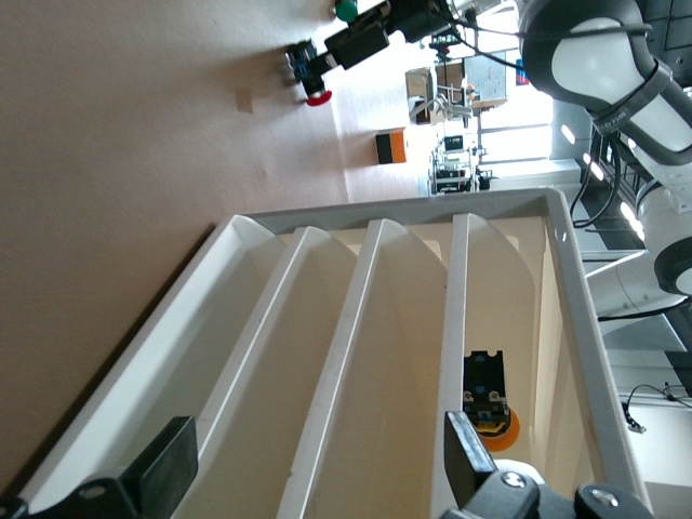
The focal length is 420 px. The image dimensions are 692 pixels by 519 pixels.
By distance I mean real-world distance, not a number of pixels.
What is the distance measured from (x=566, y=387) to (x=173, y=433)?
0.199 meters

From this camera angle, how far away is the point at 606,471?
0.526 feet

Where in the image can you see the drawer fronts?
(377,357)

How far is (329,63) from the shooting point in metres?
0.554

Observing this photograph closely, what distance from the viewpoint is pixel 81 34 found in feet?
0.842

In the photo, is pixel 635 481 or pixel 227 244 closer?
pixel 635 481

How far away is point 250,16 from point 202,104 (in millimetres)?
151

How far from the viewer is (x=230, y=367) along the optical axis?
248 millimetres

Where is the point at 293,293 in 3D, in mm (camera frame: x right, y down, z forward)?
(-39, 21, 297)

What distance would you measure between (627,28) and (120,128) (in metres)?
0.464

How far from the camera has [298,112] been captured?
556 millimetres

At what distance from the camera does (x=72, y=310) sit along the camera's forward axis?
24.5 centimetres

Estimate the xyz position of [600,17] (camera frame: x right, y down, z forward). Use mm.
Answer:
(241, -236, 398)

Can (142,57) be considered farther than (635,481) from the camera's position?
Yes

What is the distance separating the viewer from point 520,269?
1.069 ft

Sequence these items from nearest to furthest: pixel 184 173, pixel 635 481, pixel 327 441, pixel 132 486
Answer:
pixel 132 486, pixel 635 481, pixel 327 441, pixel 184 173

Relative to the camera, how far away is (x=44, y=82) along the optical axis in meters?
0.234

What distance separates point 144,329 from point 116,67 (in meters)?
0.177
